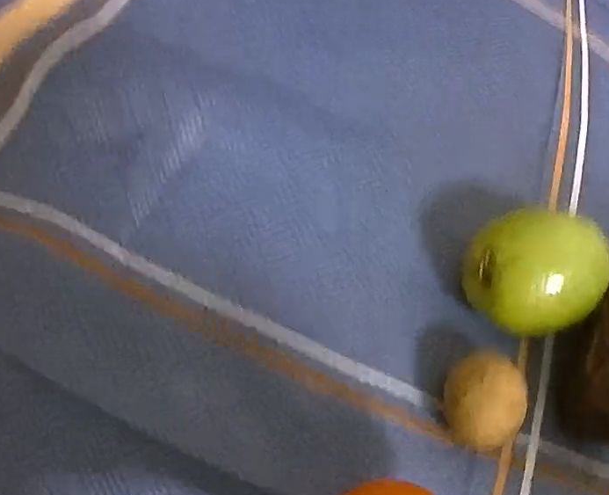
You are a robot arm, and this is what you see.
What's the straight distance from the blue cloth near (107, 284) over to the spot at pixel (297, 32)? Roughly is fine.
approx. 122 mm

Can you tell how much farther the camera is from the spot at pixel (137, 55) than from the blue cloth near (107, 284)? Roughly is fine.
approx. 38 mm

What is the depth value of the spot at pixel (593, 304)? Roughly is fine.
approx. 151 mm

Need depth of the spot at pixel (496, 80) from the camera. Roughly is fine.
approx. 217 mm

The spot at pixel (544, 239) or the spot at pixel (297, 32): which one is nearer the camera?
the spot at pixel (544, 239)

From the camera, how far is the spot at pixel (325, 280)? Roughly is fine.
approx. 161 mm

What's the distance to the spot at pixel (341, 167) from the camera position? Roughly is fine.
approx. 179 mm

